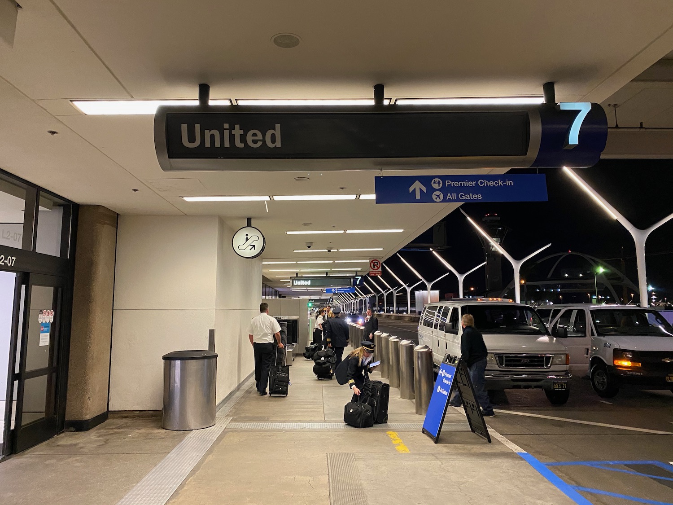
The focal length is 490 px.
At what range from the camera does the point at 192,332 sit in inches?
360

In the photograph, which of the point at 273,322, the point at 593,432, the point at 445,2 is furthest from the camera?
the point at 273,322

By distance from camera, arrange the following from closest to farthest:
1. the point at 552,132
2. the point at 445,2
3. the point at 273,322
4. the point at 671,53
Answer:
1. the point at 445,2
2. the point at 552,132
3. the point at 671,53
4. the point at 273,322

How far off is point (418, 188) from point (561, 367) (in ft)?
20.2

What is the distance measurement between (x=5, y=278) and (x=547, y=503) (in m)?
8.07

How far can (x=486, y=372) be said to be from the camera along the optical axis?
950cm

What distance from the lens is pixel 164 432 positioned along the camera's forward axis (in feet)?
25.8

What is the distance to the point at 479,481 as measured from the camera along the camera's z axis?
220 inches

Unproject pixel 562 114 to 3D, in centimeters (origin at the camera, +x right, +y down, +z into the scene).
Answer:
(177, -108, 380)

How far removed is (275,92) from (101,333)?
633 centimetres

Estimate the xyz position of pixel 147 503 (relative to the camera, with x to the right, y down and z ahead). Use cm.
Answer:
(-196, 260, 503)

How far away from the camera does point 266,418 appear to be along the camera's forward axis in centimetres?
869

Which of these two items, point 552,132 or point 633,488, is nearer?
point 552,132

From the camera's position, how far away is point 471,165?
3801mm

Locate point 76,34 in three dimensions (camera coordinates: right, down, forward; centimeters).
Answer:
(-177, -149, 331)

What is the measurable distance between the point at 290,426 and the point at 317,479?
254cm

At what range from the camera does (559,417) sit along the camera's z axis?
29.3 feet

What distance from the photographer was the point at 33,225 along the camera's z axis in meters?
7.25

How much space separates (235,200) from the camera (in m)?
8.27

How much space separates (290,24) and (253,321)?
841 centimetres

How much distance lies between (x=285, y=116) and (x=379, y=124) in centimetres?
72

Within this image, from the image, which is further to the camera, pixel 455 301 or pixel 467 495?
pixel 455 301

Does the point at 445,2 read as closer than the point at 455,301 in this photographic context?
Yes
